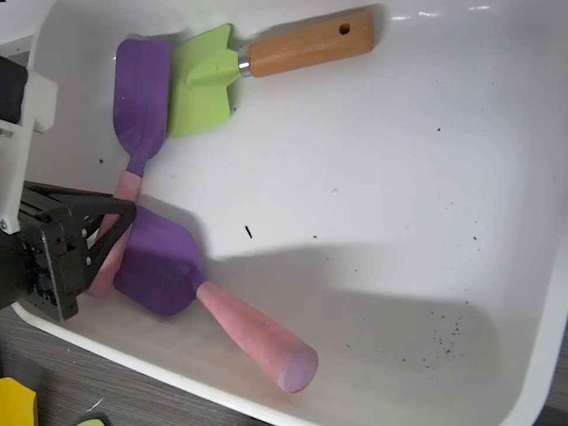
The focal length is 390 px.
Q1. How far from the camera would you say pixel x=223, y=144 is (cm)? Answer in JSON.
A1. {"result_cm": 30}

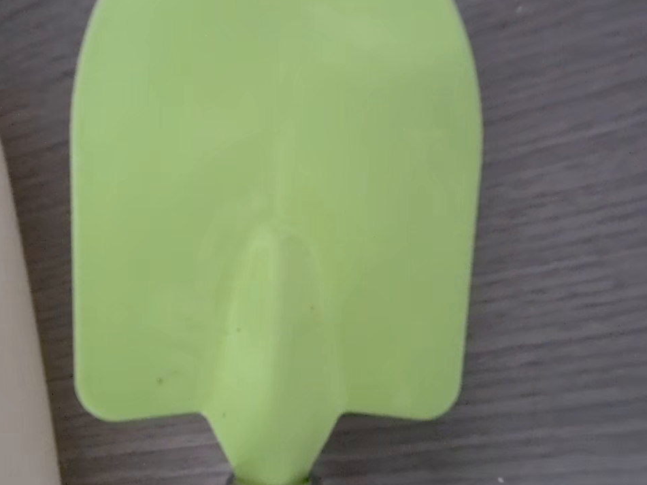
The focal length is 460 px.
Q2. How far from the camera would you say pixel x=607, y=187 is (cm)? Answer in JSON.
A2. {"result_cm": 10}

